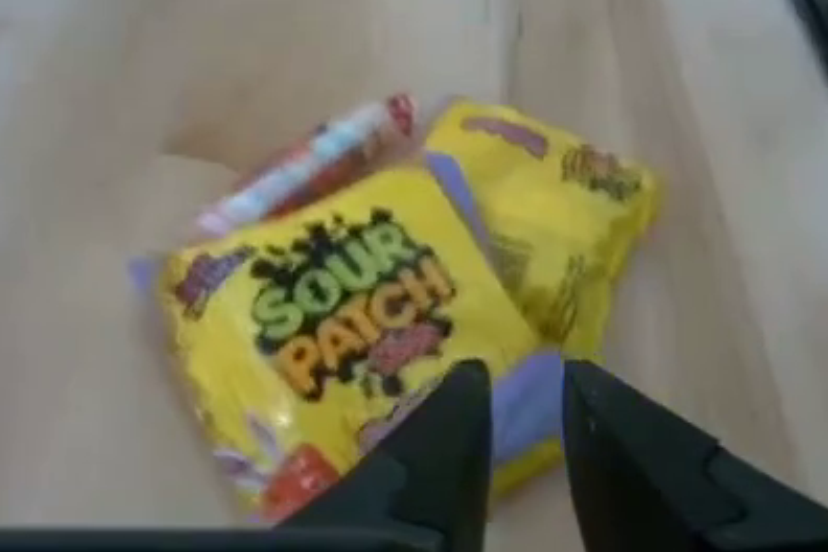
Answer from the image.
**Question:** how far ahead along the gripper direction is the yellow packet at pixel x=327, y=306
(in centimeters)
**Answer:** around 2.8 cm

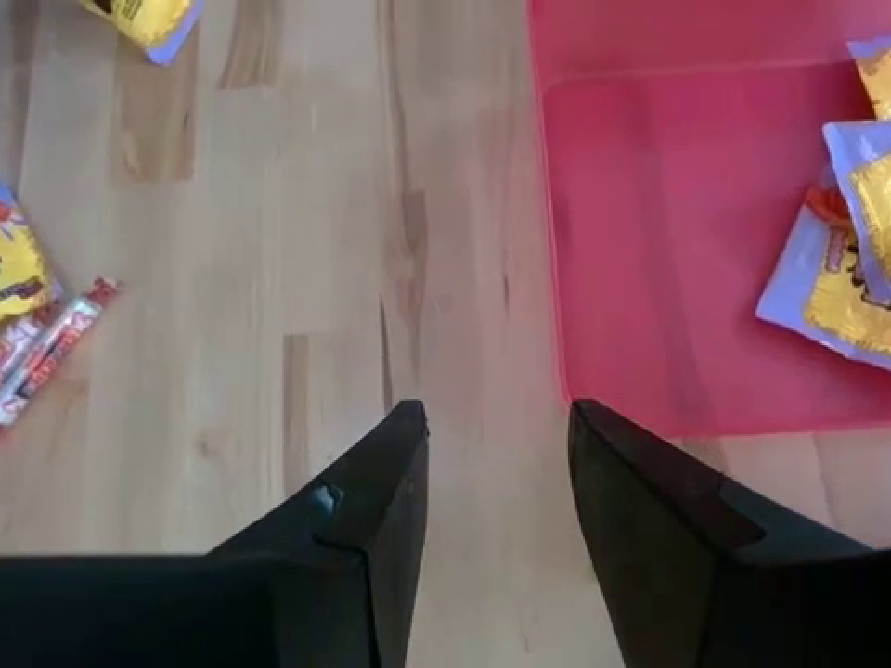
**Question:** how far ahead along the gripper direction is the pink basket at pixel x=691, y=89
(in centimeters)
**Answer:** around 21.2 cm

